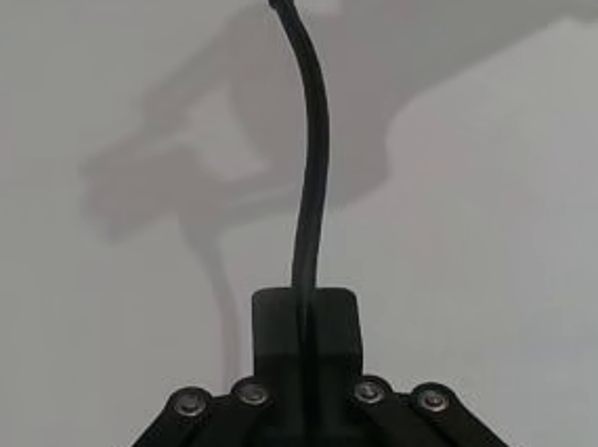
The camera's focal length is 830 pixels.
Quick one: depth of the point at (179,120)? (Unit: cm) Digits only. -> 37.0
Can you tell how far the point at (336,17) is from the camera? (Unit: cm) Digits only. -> 38.3
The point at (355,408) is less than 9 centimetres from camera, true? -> Nope.
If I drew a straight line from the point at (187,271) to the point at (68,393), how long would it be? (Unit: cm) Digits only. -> 6.6
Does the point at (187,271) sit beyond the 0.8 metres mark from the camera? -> Nope.
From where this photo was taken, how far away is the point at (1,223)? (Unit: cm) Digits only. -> 36.1
